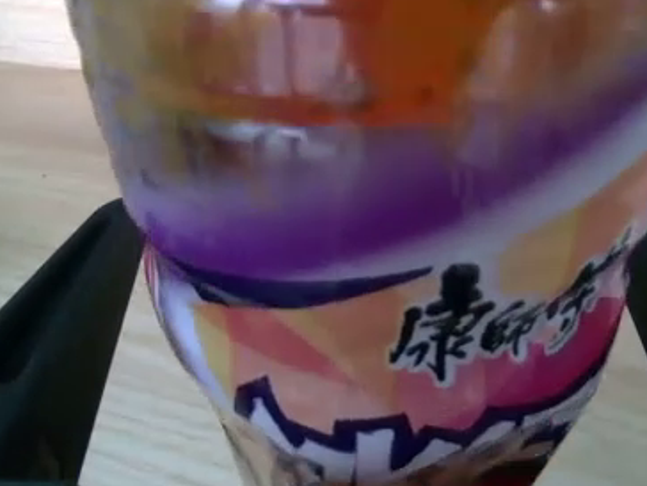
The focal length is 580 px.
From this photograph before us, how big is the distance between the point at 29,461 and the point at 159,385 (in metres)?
0.159

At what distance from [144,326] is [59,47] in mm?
363

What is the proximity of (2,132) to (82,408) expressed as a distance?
15.69 inches

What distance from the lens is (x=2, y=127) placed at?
0.429 metres

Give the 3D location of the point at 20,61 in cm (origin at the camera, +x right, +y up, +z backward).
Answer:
(-27.7, 16.6, -53.5)

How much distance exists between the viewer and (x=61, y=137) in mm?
409

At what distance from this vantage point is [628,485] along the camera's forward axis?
18.6 centimetres

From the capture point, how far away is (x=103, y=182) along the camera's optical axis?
0.356 meters

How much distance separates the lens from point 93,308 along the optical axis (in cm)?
9.5

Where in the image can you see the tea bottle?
[423,182]

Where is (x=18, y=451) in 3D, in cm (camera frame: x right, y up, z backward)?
(-3.7, -2.5, -7.2)

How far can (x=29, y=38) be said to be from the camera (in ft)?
1.695

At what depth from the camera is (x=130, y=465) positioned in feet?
0.665

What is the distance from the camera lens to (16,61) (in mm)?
537
